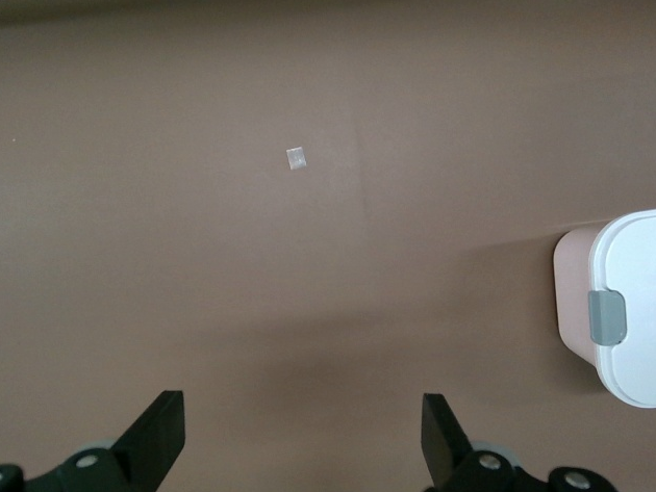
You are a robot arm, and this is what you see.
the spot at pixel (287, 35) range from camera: 0.585 meters
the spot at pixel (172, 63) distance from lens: 0.588 meters
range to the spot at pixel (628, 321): 0.469 meters
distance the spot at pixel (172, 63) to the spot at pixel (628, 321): 0.692 meters
